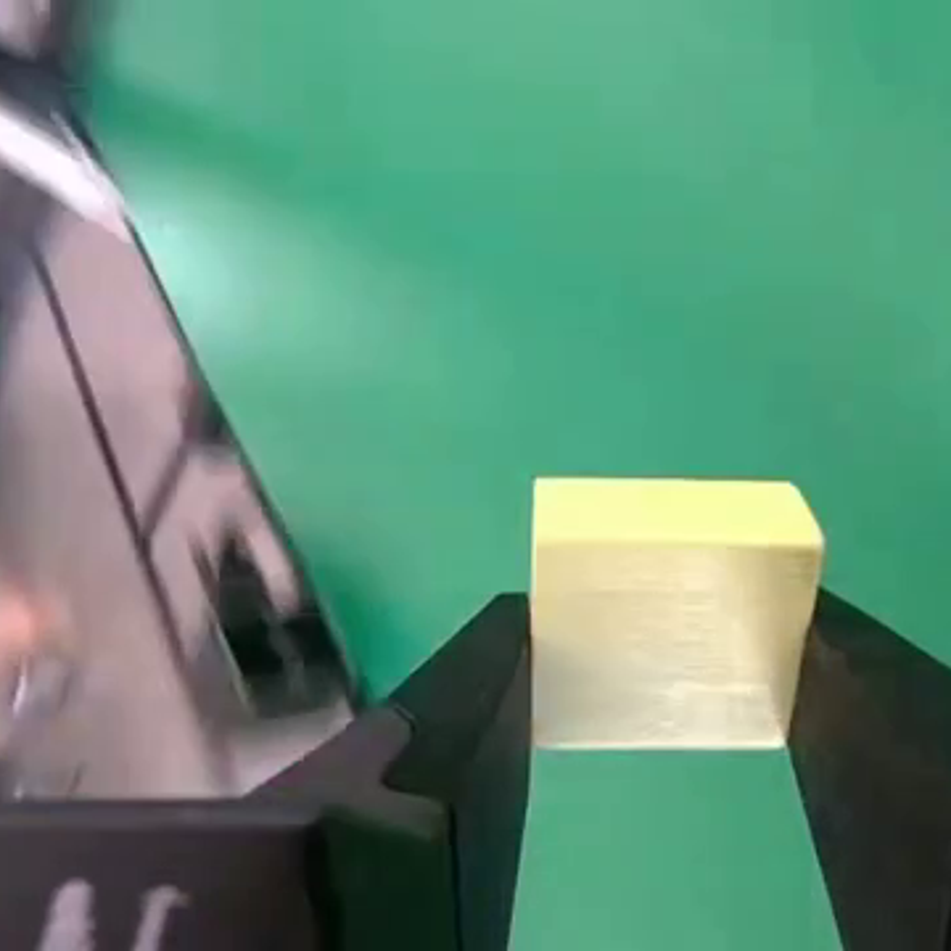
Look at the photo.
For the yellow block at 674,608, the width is 3.0 centimetres.
